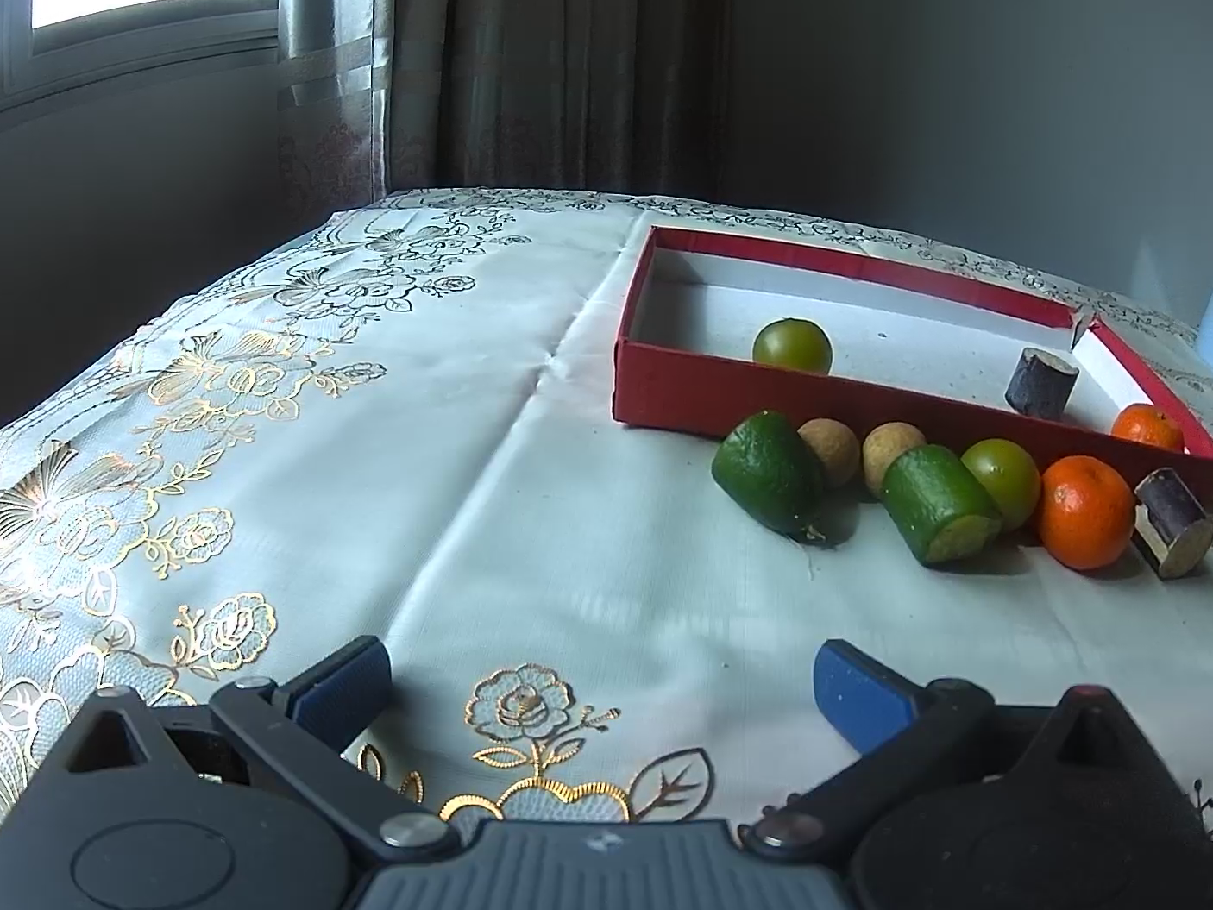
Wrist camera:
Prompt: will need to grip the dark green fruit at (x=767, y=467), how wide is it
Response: Roughly 37 millimeters.

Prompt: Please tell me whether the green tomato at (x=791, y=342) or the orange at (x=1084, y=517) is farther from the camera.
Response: The green tomato.

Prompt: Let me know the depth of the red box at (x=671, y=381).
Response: Roughly 229 millimeters.

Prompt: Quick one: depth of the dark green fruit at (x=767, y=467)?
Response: Roughly 193 millimeters.

